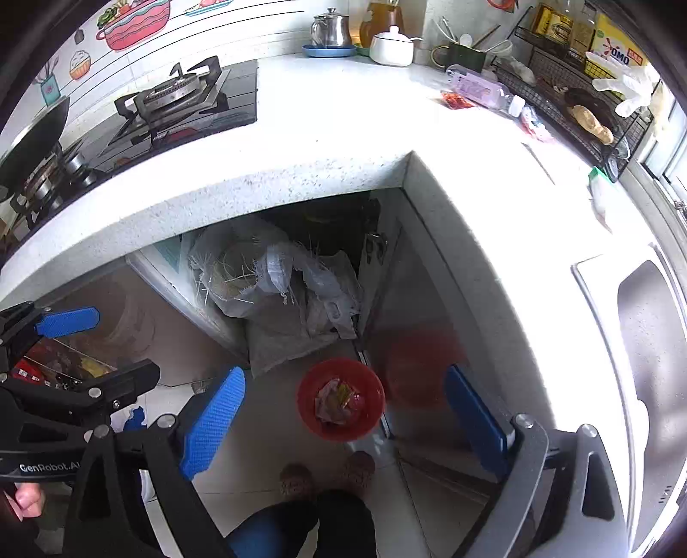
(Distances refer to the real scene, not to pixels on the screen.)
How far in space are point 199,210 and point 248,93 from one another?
0.705 ft

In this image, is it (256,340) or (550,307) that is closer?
(550,307)

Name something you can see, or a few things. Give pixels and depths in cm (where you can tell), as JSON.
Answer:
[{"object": "red wrapper", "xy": [456, 100], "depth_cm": 28.1}, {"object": "steel sink", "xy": [644, 344]}, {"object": "plastic bottle", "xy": [481, 88], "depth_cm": 27.4}, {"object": "pink-red wrapper", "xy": [534, 125], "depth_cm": 26.7}, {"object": "wire rack", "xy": [571, 99]}, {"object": "gas stove", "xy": [180, 103], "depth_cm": 26.2}]

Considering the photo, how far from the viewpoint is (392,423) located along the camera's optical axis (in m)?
0.68

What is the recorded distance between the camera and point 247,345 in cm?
75.5

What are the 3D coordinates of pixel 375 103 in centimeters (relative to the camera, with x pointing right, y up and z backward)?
(3.6, 23.2, -25.9)

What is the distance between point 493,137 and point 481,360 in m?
0.26

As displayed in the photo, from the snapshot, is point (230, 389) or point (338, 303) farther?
point (338, 303)

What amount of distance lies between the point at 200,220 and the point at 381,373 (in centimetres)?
58.4

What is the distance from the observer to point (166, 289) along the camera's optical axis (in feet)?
1.12

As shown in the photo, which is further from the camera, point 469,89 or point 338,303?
point 338,303

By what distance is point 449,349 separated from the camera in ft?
0.90

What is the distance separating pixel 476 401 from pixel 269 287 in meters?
0.38

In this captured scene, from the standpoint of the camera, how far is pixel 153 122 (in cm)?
24.1

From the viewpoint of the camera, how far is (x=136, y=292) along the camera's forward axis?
0.989 ft

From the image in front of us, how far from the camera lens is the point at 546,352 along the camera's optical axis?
0.12m

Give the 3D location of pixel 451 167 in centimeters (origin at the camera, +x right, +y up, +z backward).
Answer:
(9.3, 11.0, -19.8)

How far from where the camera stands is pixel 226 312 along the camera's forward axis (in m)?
0.52
